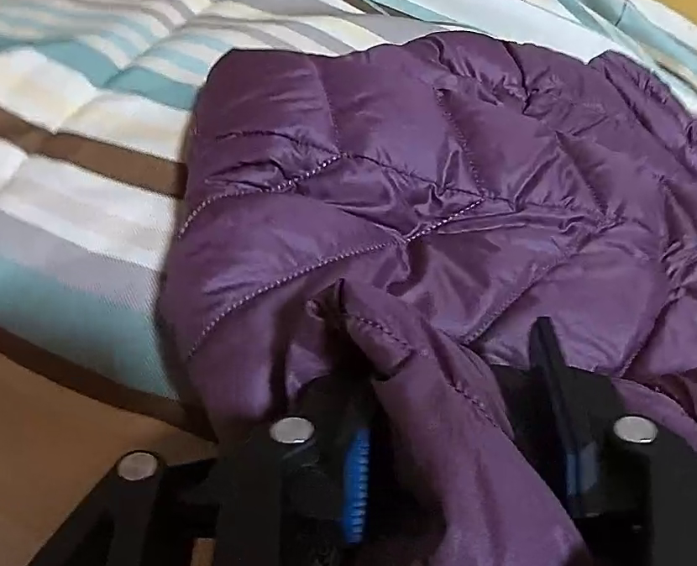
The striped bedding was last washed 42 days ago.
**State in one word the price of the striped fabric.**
Unknown

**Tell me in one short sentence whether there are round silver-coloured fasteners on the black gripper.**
Yes, the black gripper has round silver-coloured fasteners.

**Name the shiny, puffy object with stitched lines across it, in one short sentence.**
It looks like a quilted puffer garment, probably a jacket.

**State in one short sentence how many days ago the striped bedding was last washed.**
The striped bedding was last washed 42 days ago.

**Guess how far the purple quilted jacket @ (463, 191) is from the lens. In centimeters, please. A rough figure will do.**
19cm

